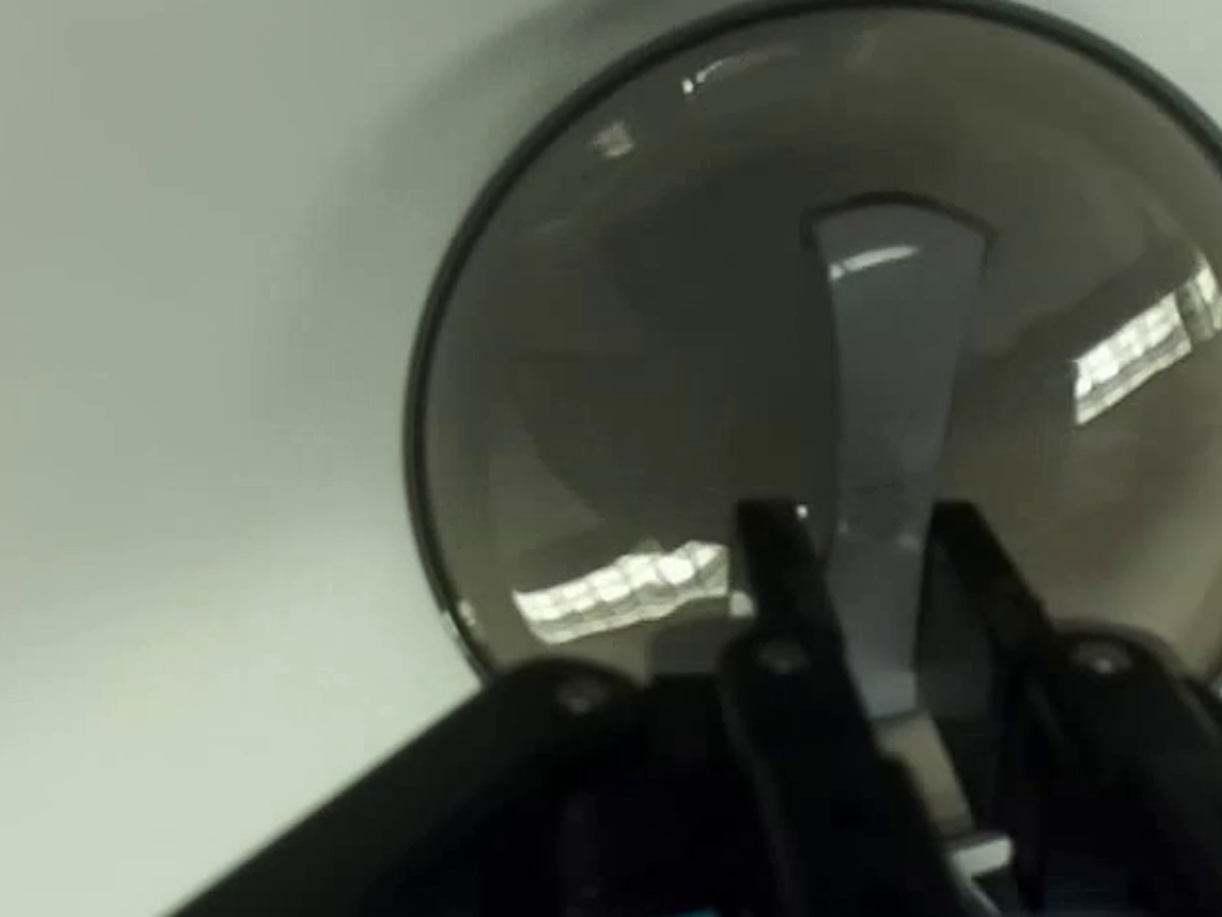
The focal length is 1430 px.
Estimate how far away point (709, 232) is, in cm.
17.5
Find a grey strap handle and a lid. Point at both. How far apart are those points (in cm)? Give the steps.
Grey strap handle: pixel (898, 312), depth ≈ 16.5 cm
Lid: pixel (658, 351), depth ≈ 17.9 cm
Offset in the image plane ≈ 2.7 cm
Depth offset = 17.9 - 16.5 = 1.4 cm
Distance = sqrt(offset in the image plane^2 + depth offset^2) = sqrt(2.7^2 + 1.4^2) = 3.0 cm
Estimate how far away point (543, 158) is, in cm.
17.6
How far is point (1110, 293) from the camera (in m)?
0.174
